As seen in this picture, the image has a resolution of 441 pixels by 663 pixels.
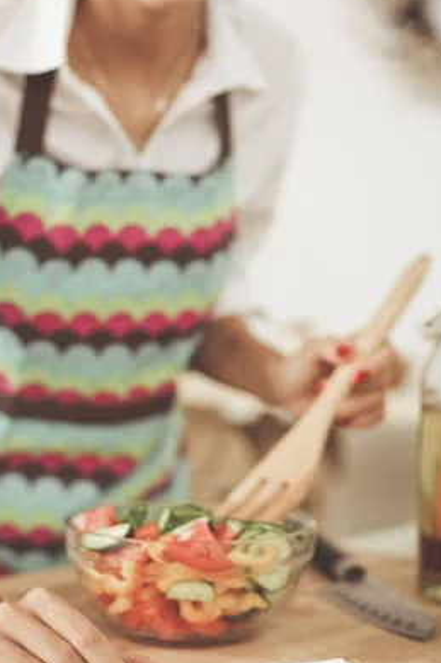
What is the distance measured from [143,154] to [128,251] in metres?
0.10

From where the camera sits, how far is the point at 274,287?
2123 mm

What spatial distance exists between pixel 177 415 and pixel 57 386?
20cm

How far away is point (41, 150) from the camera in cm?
104

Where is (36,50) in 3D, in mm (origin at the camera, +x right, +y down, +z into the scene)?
(-164, -251, 1011)

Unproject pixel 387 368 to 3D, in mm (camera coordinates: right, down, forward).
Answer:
(147, 33, 1012)

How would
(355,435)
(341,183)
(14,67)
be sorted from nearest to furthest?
1. (14,67)
2. (341,183)
3. (355,435)

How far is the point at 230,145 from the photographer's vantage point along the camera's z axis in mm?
1192

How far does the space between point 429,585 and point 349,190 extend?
950 mm

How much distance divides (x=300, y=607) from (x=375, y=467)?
1.37 metres

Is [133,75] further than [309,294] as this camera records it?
No

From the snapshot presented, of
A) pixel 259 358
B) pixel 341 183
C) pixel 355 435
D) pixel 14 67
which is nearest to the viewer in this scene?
pixel 14 67

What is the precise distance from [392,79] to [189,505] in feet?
2.89

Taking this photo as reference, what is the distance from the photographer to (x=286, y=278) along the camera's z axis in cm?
208

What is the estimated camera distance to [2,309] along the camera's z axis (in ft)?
3.57

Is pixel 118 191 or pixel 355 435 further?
pixel 355 435

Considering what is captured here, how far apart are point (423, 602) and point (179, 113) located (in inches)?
20.4

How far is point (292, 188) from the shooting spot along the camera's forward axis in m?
1.97

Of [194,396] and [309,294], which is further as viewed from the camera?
[194,396]

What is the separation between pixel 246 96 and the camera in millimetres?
1212

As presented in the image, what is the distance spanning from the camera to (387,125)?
1.61 meters

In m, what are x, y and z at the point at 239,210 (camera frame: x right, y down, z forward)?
(0.02, -0.14, 1.28)

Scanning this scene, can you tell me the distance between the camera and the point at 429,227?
1479 mm
